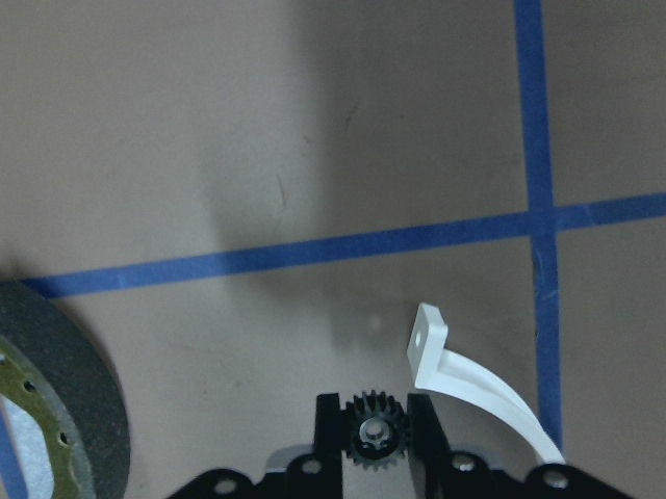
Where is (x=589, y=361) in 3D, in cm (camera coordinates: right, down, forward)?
(10.9, 4.7, 20.7)

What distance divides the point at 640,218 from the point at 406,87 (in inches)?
4.24

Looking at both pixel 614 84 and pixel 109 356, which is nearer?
pixel 614 84

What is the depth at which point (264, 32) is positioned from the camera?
6.87 inches

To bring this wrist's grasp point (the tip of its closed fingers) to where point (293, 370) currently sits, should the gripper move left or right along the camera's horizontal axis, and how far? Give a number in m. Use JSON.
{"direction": "left", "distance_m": 0.030}

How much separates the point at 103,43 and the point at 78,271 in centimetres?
8.8

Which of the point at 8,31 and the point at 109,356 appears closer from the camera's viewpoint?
the point at 8,31

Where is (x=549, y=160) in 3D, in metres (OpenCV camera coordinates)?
(0.083, -0.035, 0.187)

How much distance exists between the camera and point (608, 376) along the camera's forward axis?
0.209 meters

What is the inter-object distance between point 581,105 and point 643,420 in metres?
0.142

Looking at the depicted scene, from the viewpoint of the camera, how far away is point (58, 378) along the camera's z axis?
176 millimetres

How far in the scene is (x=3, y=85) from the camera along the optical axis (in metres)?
0.177

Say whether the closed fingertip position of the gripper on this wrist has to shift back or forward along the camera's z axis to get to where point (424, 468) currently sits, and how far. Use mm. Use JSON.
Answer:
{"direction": "back", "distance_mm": 44}

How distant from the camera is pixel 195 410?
21.0 centimetres

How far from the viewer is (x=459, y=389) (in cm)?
18.0

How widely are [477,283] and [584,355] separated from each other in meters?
0.058

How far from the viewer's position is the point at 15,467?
0.701 ft

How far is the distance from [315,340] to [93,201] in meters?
0.104

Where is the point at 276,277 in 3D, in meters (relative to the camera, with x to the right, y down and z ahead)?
(-0.024, 0.010, 0.196)

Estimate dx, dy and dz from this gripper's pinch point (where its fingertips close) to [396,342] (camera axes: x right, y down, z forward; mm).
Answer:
(13, -19, 42)

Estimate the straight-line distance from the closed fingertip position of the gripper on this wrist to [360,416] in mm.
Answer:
20

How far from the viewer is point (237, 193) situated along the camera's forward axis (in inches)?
7.39

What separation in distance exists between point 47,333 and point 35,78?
0.095 metres

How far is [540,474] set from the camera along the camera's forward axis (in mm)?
106
